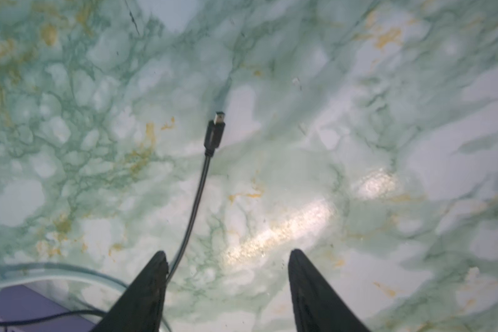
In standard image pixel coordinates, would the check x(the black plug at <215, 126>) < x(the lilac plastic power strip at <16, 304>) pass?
No.
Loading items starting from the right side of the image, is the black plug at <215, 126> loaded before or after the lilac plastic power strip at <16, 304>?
Before.
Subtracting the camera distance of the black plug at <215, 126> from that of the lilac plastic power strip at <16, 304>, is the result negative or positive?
Positive.
